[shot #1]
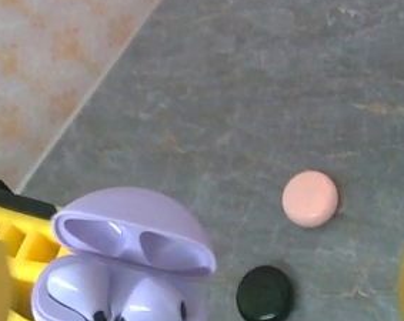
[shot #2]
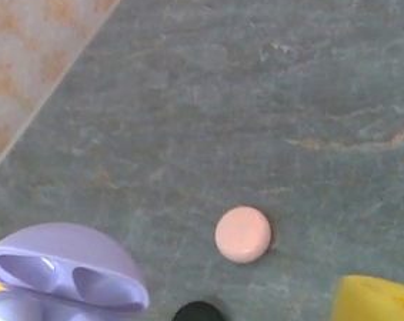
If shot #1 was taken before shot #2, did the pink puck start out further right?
yes
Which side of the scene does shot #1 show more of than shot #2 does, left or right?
left
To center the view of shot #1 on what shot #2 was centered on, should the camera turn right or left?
right
